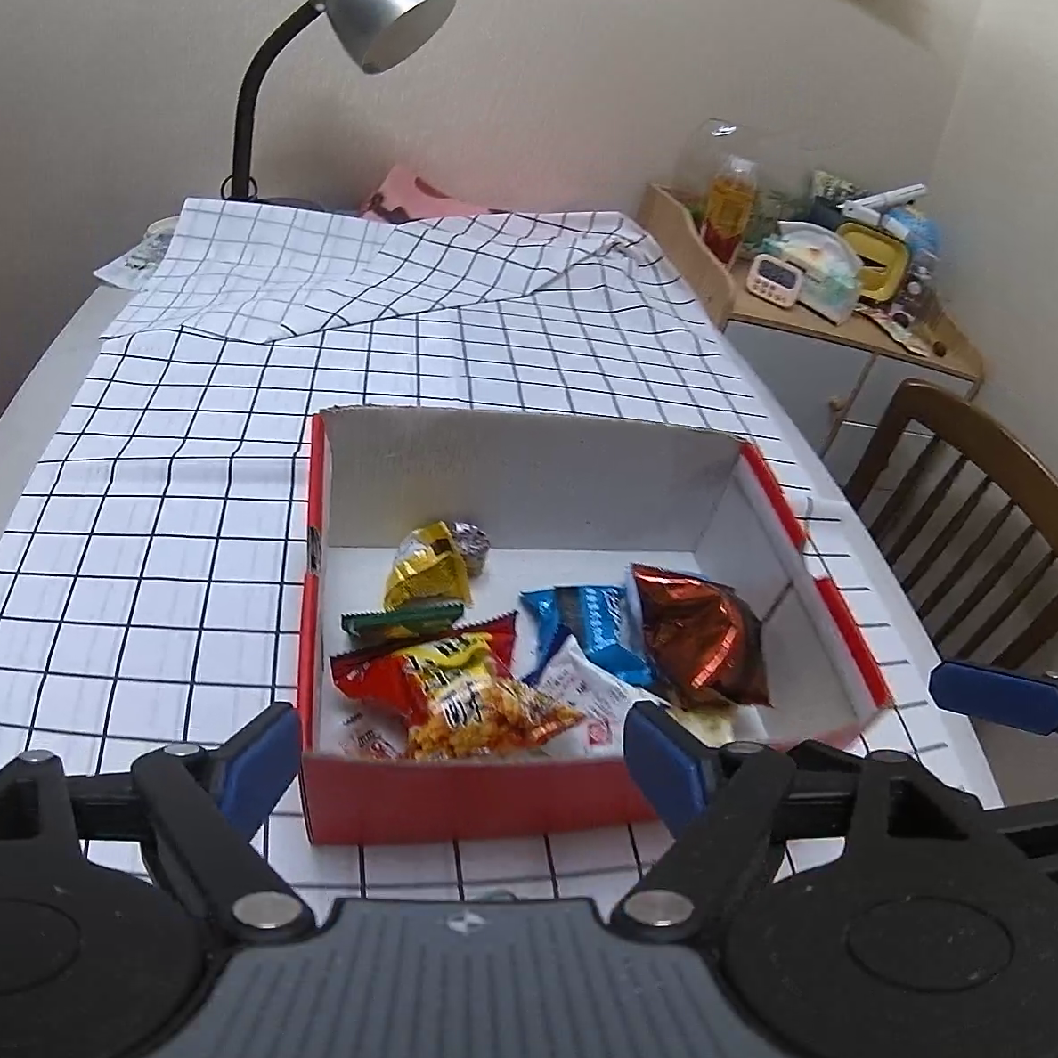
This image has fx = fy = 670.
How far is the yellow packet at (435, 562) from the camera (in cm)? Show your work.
True span ≈ 4.3 cm
Edges: (391, 567), (464, 560)
Span in pixels = √((464 − 391)² + (567 − 560)²) = 73 px
Depth = focal length × true span ÷ span in pixels = 670 × 4.3 ÷ 73 = 39.5 cm
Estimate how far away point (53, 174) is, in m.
0.792
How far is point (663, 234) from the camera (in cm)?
91.1
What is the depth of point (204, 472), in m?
0.465
